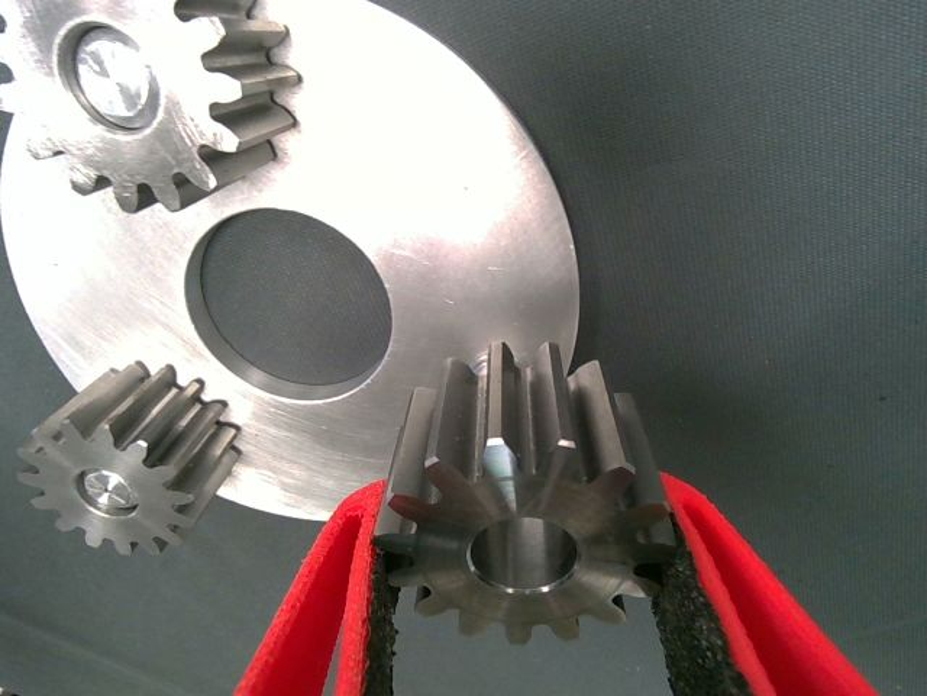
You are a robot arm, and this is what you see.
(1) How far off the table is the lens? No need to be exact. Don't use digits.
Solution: one hundred twenty-eight millimetres
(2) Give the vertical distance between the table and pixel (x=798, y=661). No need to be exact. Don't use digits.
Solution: eighty-nine millimetres
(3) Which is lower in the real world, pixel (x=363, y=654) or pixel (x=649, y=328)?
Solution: pixel (x=649, y=328)
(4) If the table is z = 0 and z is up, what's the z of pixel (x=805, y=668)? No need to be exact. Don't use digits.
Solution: ninety millimetres
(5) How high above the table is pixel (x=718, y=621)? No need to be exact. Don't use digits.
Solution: eighty-four millimetres
